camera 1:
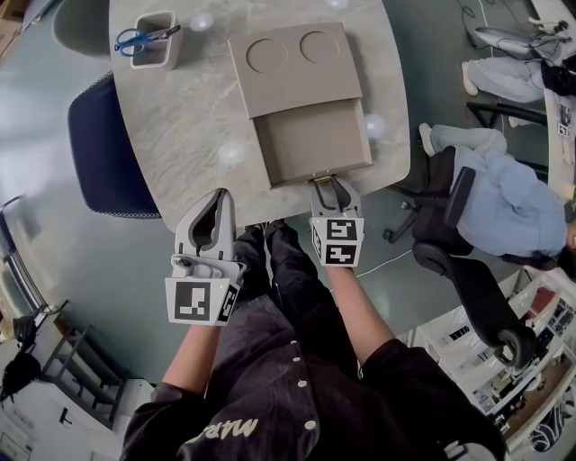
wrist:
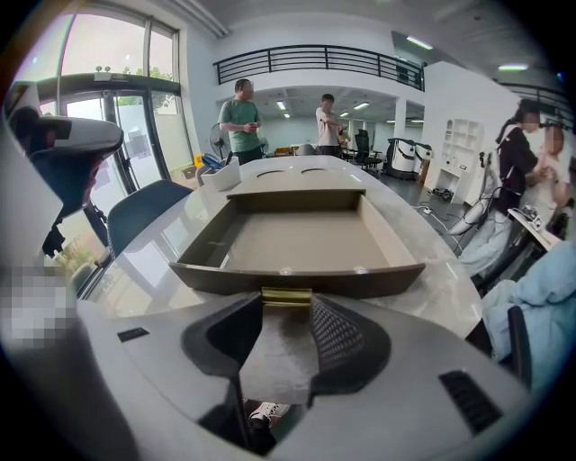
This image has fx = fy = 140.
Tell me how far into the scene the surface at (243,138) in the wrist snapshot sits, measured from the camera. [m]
about 1.40 m
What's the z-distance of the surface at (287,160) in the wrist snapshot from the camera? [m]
about 0.83 m
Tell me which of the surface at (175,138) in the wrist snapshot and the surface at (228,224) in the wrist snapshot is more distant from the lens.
the surface at (175,138) in the wrist snapshot
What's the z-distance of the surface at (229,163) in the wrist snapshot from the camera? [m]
about 0.41 m
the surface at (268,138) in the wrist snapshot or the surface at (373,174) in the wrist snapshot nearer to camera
the surface at (373,174) in the wrist snapshot
